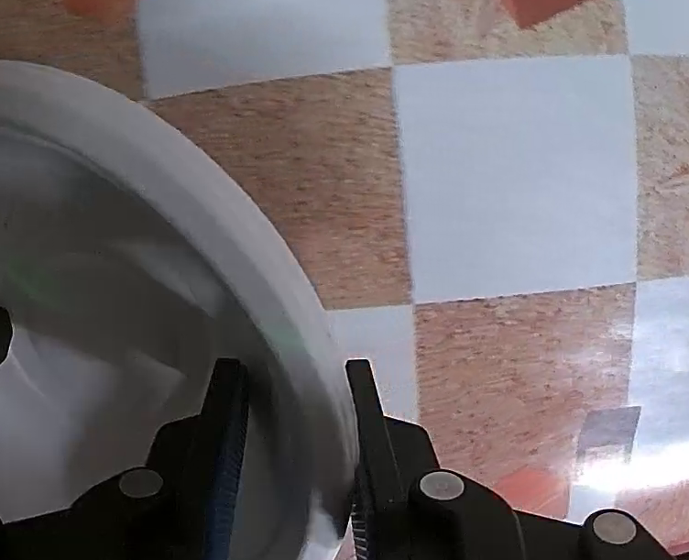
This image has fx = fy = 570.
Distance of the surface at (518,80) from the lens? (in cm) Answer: About 12.8 cm.
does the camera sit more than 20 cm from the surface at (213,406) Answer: No.
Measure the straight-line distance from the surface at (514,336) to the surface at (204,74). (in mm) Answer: About 107 mm.
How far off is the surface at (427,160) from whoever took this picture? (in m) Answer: About 0.137 m.
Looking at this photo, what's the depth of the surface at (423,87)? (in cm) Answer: About 13.0 cm.
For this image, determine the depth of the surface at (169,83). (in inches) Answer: About 5.2 in.
